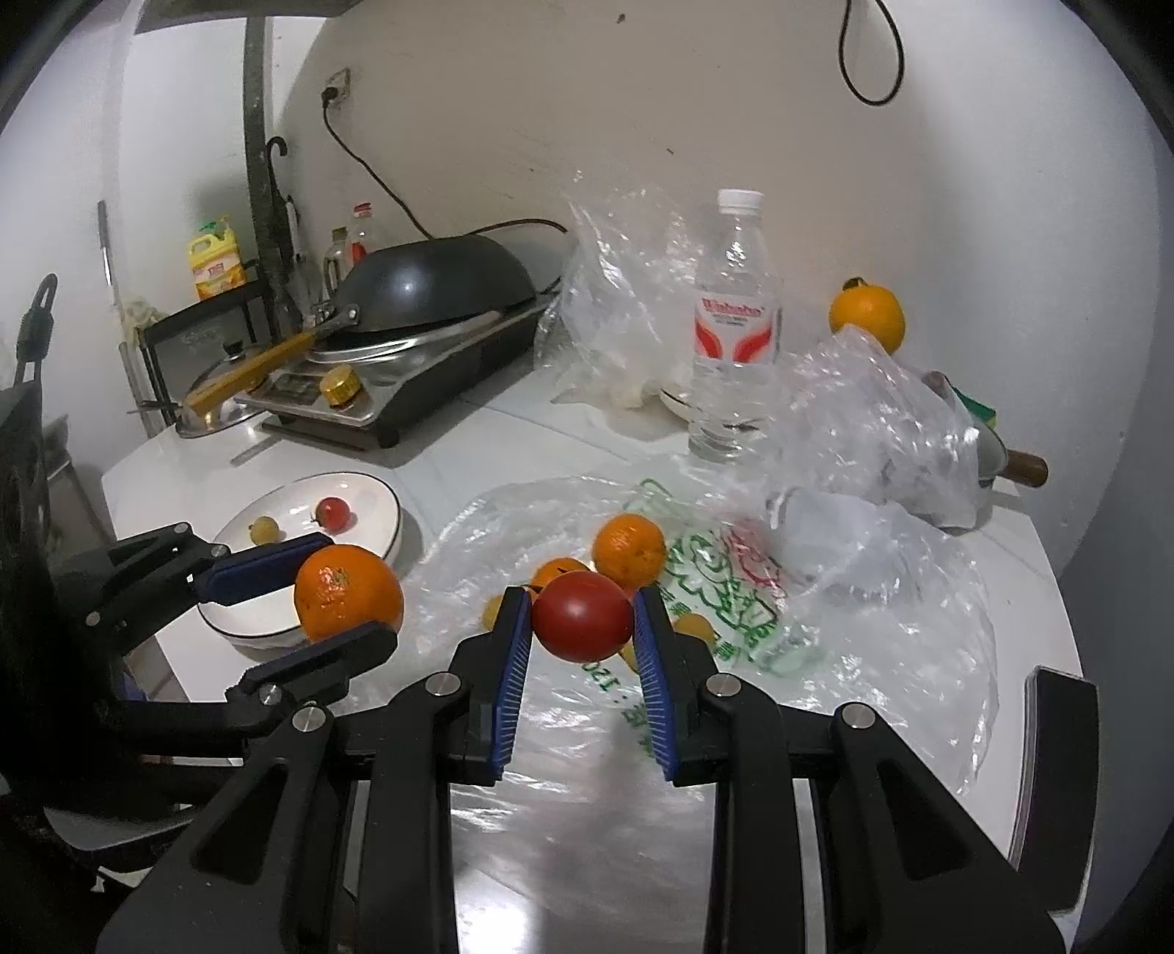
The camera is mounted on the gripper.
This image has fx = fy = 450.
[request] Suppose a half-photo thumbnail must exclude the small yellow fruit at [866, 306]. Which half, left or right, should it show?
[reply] left
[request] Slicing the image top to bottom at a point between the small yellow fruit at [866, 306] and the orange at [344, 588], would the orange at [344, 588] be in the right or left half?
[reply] left
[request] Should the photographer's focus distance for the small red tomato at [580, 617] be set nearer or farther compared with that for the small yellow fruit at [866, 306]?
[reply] nearer
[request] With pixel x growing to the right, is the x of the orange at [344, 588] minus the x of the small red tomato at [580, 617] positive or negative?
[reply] negative
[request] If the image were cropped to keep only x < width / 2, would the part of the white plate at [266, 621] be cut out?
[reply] no
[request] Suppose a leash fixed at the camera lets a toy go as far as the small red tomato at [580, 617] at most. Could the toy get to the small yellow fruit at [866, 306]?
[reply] no
